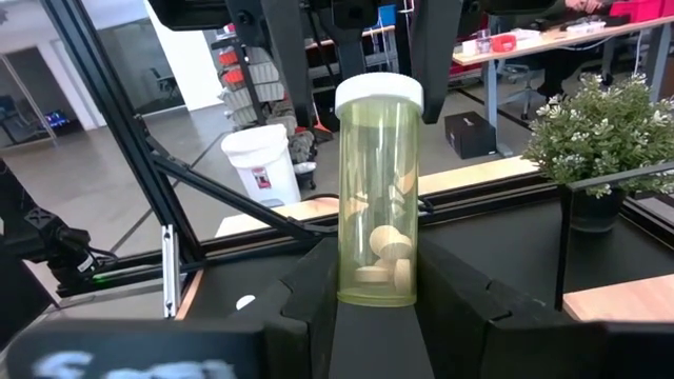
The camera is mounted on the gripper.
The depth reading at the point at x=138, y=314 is fifty-seven centimetres.
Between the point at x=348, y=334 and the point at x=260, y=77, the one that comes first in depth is the point at x=348, y=334.
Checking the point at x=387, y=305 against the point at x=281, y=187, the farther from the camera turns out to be the point at x=281, y=187.
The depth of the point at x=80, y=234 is sixty-four centimetres.
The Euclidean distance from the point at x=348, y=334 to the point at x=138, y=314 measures thirty-eight centimetres.
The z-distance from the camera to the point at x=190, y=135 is four hundred forty-five centimetres.
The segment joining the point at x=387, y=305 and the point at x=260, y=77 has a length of two hundred fifty-five centimetres.
